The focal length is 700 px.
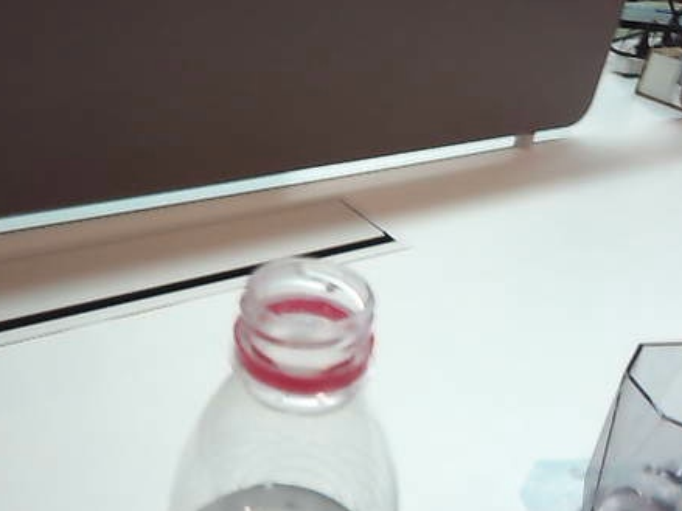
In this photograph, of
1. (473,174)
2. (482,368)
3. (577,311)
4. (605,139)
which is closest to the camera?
(482,368)

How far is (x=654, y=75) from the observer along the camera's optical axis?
1151 mm

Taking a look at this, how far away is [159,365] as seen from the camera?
466 millimetres

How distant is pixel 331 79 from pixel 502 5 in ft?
0.693

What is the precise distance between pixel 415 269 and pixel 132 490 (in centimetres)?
32.4

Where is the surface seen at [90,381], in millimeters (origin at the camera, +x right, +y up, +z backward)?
(-161, -81, -443)

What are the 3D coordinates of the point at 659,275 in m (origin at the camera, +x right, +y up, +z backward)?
(0.288, -0.019, -0.663)

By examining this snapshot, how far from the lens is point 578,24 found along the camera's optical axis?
33.04 inches

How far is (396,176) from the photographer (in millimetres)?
795

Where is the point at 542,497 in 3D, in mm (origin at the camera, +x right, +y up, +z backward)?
(115, -138, -409)

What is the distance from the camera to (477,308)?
578 mm

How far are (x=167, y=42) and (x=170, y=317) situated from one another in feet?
0.741

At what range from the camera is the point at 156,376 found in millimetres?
456

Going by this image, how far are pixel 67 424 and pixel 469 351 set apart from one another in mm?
283

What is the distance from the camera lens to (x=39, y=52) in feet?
1.697

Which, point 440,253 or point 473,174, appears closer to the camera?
point 440,253

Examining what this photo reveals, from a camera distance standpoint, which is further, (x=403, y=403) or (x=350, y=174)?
(x=350, y=174)

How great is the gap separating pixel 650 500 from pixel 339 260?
327 millimetres

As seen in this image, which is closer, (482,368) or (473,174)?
(482,368)

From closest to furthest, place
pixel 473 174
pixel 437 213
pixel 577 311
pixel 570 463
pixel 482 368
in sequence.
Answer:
pixel 570 463
pixel 482 368
pixel 577 311
pixel 437 213
pixel 473 174

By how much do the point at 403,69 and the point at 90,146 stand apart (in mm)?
324

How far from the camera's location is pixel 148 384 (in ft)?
1.473

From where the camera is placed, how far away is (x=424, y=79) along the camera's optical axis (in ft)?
2.470
